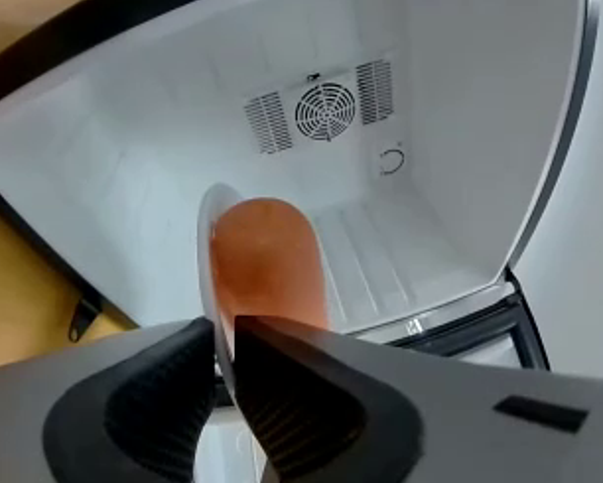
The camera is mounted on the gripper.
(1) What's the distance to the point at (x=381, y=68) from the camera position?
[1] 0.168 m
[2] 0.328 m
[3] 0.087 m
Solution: 2
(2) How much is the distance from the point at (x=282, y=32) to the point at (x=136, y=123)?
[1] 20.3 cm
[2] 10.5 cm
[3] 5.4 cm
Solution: 1
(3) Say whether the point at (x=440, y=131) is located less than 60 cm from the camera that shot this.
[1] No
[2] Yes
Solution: 2
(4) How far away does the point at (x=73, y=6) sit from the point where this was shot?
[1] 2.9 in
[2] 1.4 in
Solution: 1
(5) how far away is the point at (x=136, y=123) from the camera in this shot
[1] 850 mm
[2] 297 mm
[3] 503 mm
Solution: 2
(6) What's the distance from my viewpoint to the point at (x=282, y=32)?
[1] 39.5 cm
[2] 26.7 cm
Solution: 2
